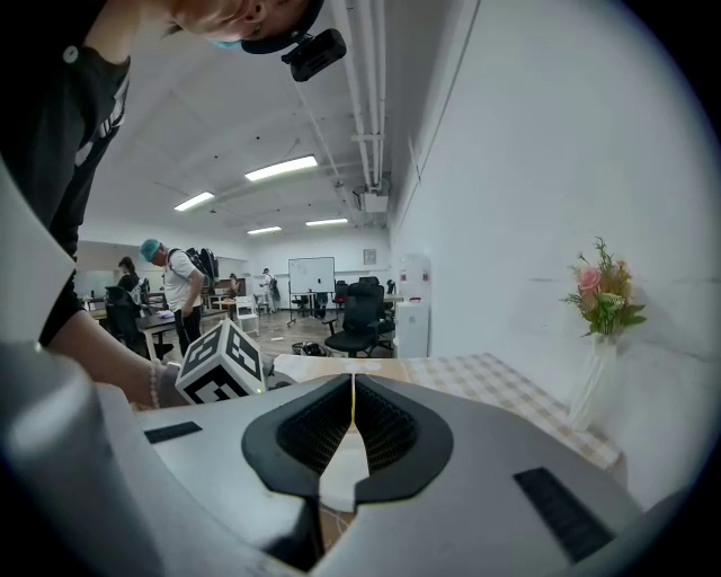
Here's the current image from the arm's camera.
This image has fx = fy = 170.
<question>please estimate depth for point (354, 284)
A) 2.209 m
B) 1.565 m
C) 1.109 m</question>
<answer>A</answer>
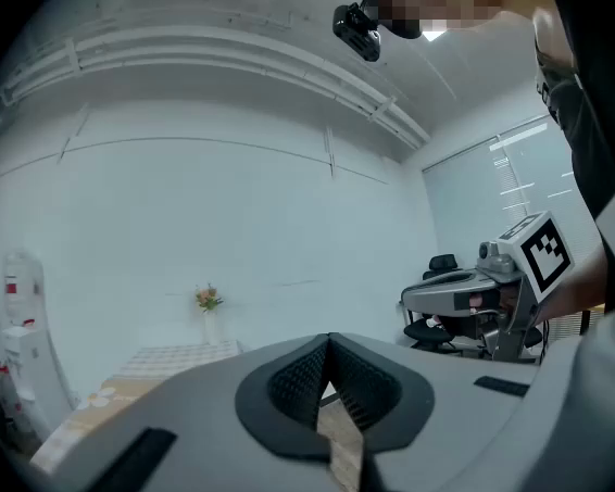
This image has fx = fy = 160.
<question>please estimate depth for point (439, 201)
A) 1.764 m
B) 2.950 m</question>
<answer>A</answer>
